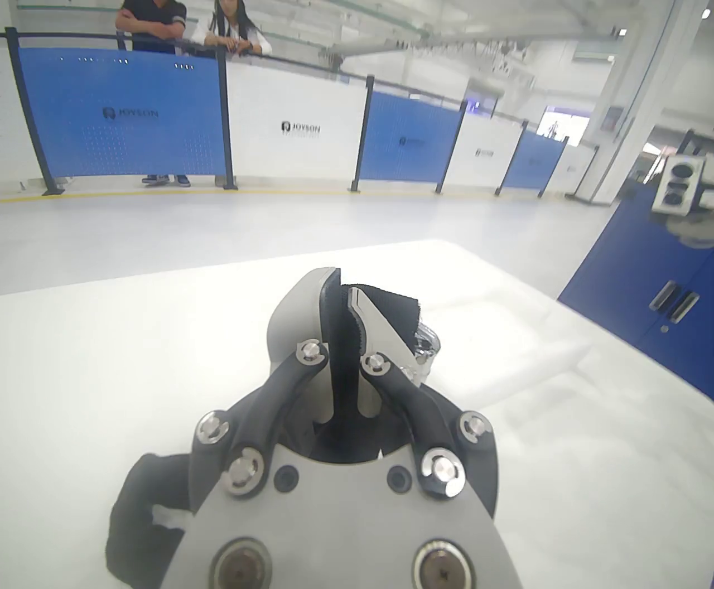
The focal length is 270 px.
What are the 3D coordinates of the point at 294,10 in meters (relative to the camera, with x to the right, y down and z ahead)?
(-0.939, -5.101, 4.448)

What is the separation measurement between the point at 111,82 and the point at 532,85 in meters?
7.48

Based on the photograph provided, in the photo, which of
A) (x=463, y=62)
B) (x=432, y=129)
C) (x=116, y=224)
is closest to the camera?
(x=116, y=224)

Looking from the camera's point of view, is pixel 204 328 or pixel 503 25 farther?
pixel 503 25

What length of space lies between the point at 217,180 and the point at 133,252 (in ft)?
4.91

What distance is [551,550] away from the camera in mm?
179

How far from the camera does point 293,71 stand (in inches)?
94.60

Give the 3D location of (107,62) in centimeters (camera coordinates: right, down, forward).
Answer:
(-180.3, -174.7, 178.6)

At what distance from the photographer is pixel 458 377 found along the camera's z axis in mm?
295

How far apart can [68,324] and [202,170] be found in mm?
2787

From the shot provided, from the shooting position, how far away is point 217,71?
2116 mm

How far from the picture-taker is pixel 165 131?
2.22 metres

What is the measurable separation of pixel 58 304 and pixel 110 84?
271.1 cm

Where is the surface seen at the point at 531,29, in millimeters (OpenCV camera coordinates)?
(3253, -4670, 4211)

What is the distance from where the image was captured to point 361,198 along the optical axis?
321.2cm

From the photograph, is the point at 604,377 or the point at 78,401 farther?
the point at 604,377

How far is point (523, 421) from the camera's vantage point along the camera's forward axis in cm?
27.2

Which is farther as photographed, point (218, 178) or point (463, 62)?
point (463, 62)

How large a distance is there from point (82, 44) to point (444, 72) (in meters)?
6.09

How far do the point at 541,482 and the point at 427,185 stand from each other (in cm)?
410.3

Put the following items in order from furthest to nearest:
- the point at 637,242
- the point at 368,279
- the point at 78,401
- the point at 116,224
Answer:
the point at 116,224 → the point at 637,242 → the point at 368,279 → the point at 78,401

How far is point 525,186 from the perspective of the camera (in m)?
4.49

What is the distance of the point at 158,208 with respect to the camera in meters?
2.14
